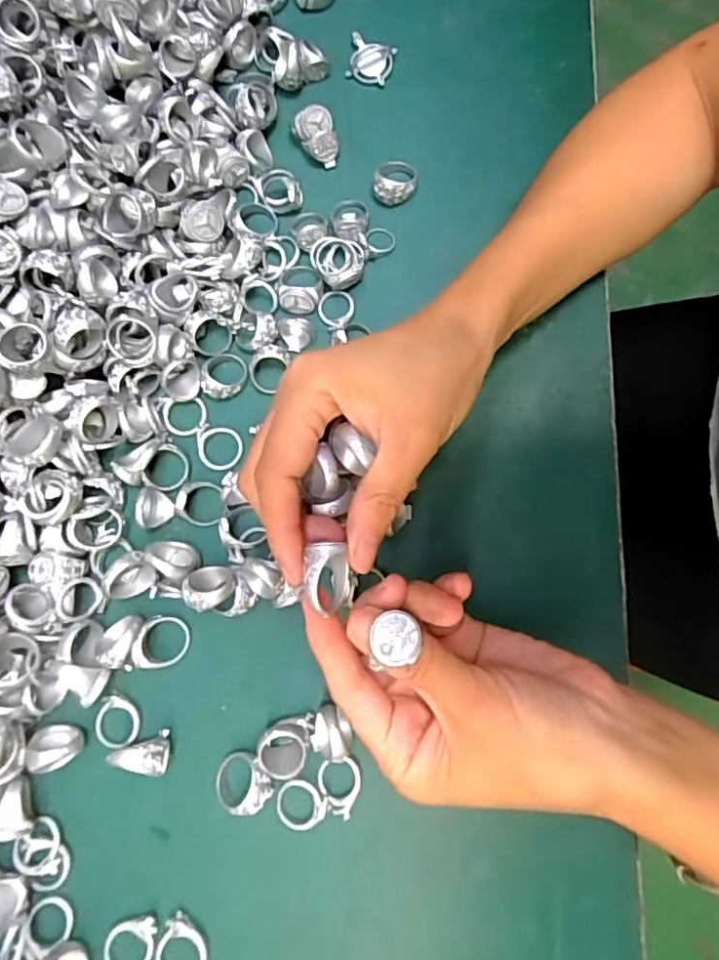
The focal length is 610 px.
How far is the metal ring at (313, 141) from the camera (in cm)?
35.9
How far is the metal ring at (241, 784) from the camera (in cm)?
28.6
